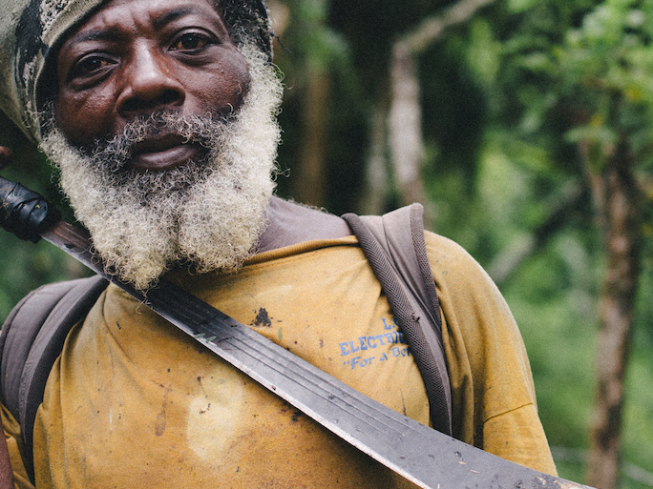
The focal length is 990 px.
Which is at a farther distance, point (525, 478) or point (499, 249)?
point (499, 249)

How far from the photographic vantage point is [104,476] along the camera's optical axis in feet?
4.54

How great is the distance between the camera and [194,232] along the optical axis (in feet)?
4.77

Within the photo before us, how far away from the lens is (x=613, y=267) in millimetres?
3430

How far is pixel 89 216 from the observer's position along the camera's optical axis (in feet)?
5.05

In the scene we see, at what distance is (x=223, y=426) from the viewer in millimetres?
1367

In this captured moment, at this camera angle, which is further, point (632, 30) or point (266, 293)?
point (632, 30)

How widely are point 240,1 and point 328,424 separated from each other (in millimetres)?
744

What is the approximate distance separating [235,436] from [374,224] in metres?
0.39

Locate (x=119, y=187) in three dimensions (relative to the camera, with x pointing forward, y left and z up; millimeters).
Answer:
(1522, 308, 85)

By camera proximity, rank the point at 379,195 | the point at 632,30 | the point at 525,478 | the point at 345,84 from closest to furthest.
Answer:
the point at 525,478, the point at 632,30, the point at 379,195, the point at 345,84

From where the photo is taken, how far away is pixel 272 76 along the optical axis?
169 cm

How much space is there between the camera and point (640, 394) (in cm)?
1051

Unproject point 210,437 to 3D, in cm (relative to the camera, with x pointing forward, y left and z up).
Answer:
(136, 16, -26)

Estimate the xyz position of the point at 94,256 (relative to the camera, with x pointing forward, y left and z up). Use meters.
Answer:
(1.56, 0.35, -0.02)

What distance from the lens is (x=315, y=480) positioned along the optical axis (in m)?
1.34

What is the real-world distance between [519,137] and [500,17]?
1.11 meters

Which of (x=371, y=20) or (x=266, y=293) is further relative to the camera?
(x=371, y=20)

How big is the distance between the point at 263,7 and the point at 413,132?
8.13 feet

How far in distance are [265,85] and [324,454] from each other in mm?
636

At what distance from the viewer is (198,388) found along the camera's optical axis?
1.40 meters

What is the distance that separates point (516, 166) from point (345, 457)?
7.90 m

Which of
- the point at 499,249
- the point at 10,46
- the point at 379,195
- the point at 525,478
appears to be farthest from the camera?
the point at 499,249
